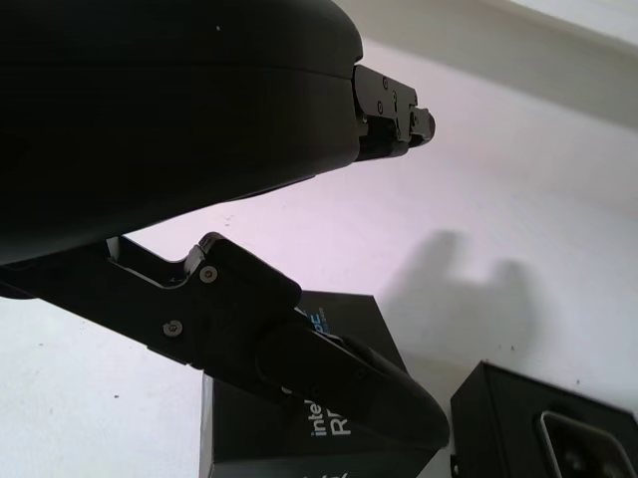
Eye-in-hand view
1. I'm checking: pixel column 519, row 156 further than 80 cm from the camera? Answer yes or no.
no
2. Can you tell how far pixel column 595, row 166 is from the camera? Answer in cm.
44.3 cm
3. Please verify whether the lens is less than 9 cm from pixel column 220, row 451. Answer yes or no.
no
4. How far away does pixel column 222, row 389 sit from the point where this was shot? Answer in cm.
13.3 cm
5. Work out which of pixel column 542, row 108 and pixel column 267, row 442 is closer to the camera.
pixel column 267, row 442
